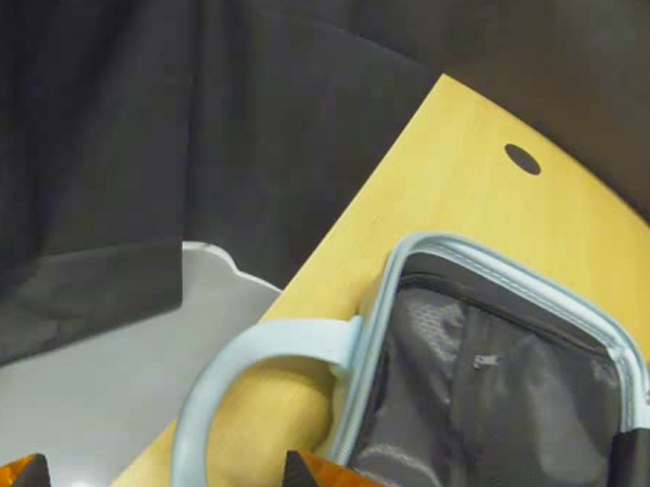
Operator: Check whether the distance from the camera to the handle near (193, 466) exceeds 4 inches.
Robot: yep
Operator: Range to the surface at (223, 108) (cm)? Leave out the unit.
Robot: 76.5
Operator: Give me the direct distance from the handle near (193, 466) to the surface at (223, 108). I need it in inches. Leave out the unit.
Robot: 28.8
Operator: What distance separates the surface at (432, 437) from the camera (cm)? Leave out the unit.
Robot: 21.1
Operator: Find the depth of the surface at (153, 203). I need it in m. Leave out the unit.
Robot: 0.777
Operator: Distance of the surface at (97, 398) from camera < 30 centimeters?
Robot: nope
